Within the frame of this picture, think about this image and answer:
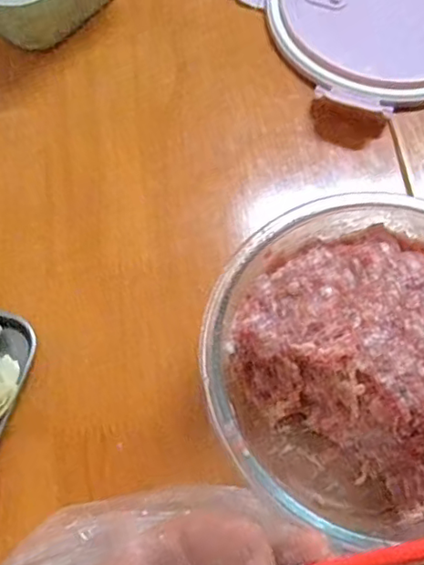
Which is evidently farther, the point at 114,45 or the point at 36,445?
the point at 114,45

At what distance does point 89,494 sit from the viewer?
296 mm

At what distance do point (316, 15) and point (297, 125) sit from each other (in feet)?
0.33

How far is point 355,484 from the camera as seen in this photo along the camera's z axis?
291 millimetres

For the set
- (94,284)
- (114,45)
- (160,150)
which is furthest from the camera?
(114,45)

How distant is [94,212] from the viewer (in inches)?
14.35

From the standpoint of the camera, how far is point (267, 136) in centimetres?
38.8

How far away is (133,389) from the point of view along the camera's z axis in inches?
12.52

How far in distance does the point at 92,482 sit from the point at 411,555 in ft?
0.56

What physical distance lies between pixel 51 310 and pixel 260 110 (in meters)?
0.19

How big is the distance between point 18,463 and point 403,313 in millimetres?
202

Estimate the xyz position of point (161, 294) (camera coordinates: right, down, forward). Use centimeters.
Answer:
(-2.8, 0.7, 34.0)

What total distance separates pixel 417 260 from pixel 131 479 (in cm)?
18.2

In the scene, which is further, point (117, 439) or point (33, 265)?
point (33, 265)

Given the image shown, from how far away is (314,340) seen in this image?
10.60 inches

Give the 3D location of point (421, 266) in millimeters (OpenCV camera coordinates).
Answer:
(105, -8, 291)

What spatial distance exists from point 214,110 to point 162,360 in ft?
0.58

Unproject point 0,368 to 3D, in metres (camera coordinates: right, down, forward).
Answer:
(-0.106, 0.043, 0.301)

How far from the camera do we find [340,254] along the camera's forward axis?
296 millimetres

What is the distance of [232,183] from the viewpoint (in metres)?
0.37

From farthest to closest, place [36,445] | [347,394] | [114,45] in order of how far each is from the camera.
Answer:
[114,45] > [36,445] > [347,394]

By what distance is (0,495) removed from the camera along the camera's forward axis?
0.941 feet
